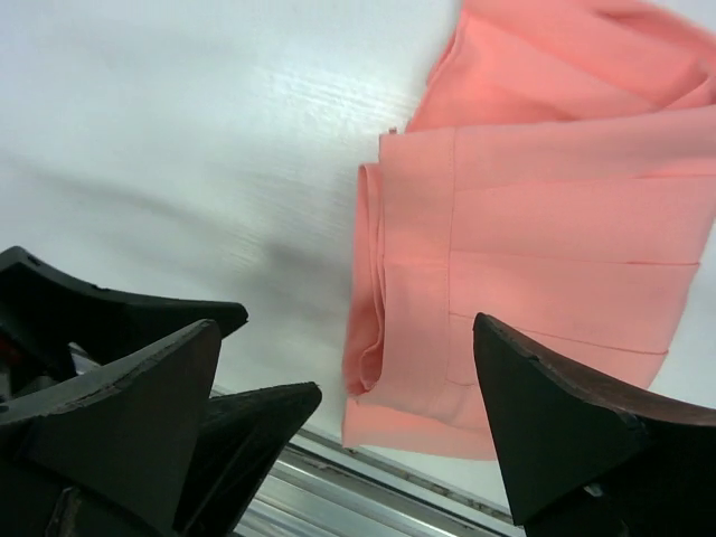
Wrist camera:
How much distance separates the camera from the spot at pixel (535,191) (mm)?
=> 244 mm
How much distance separates the camera from the spot at pixel (398,206) (mm)?
=> 252 mm
How much distance separates the camera from the spot at pixel (685,279) (mm)?
=> 247 mm
How much distance separates the camera from the spot at pixel (482,252) (mm)?
=> 259 mm
How much distance separates the camera from the spot at pixel (549,27) (mm)?
=> 257 mm
